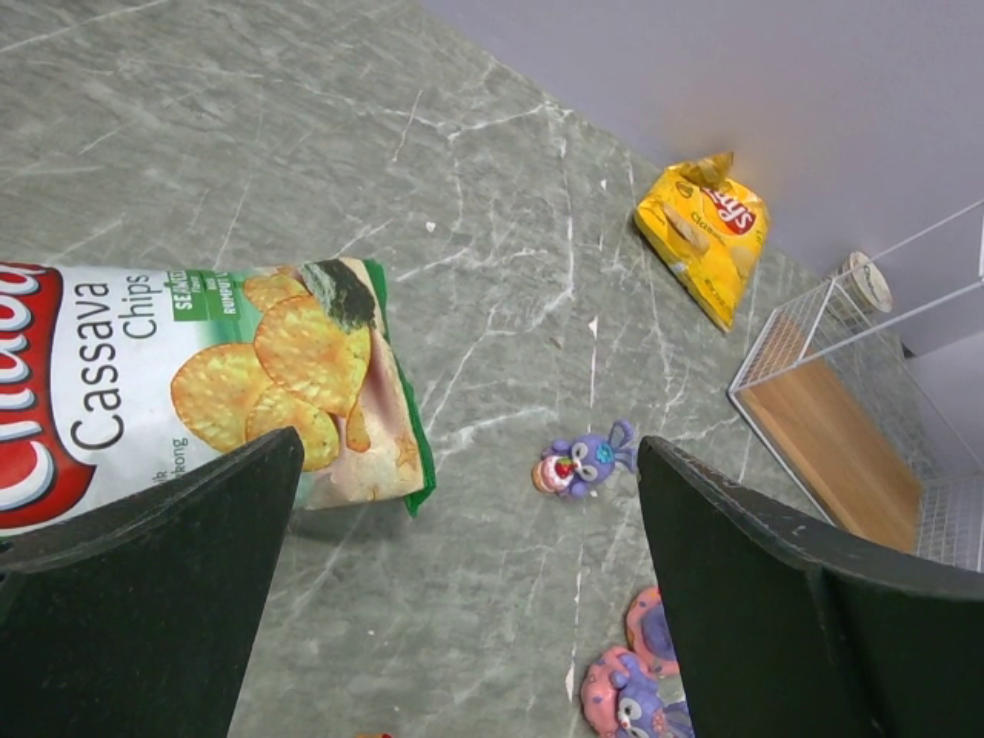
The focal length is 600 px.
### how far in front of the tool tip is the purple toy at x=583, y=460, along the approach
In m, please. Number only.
0.149

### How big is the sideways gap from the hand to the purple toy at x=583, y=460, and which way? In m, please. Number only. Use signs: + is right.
+0.072

